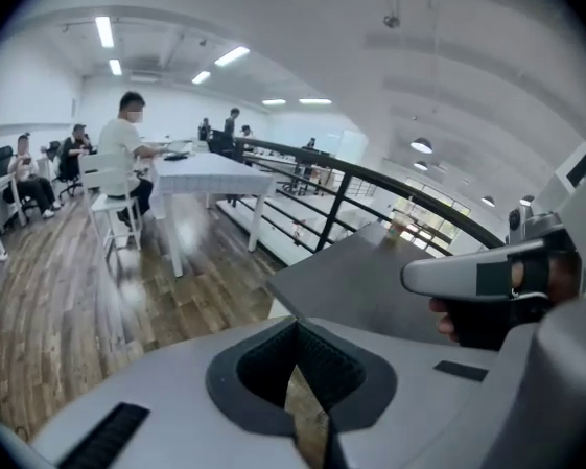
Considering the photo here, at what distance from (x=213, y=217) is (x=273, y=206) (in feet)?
2.848

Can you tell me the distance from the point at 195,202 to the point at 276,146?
1.539 meters

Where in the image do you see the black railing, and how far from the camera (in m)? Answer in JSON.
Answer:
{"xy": [376, 178], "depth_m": 0.879}

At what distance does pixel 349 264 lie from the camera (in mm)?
397

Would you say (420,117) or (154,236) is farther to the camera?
(420,117)

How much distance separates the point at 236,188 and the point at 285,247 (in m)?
0.780

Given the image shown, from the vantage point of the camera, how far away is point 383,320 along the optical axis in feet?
0.844

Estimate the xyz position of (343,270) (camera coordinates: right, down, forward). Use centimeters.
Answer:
(12.2, 8.6, 36.9)

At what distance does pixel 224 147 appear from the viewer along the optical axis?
7.212 ft

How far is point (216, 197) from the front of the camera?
2405 mm

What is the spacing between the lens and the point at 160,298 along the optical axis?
827 millimetres

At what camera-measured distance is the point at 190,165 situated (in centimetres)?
94.1

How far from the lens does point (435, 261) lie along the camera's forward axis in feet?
0.284

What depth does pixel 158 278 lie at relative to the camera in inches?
37.02

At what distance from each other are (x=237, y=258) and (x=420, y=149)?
15.077ft

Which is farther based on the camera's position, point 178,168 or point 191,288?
point 191,288

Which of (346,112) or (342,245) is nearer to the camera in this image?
(342,245)

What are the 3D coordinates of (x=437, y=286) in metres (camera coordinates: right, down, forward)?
(0.099, 0.035, 0.082)
